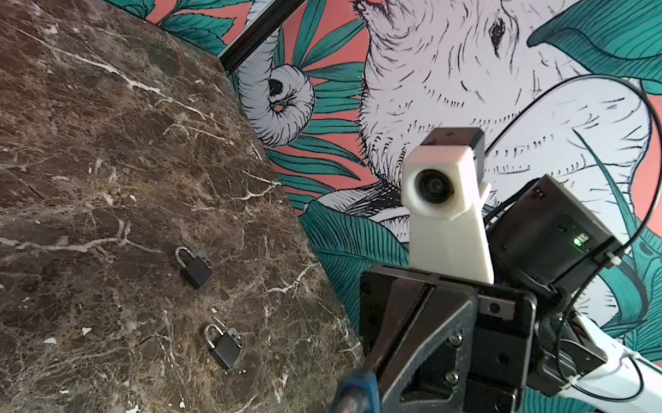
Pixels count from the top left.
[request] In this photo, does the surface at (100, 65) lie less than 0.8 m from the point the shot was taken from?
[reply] Yes
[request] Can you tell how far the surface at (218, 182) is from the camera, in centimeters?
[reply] 59.7 cm
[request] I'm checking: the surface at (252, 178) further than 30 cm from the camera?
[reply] Yes
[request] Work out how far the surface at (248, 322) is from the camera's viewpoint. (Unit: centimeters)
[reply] 48.6 cm
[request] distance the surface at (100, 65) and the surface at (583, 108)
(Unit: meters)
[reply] 0.735 m
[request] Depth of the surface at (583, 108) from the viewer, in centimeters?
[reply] 62.0 cm
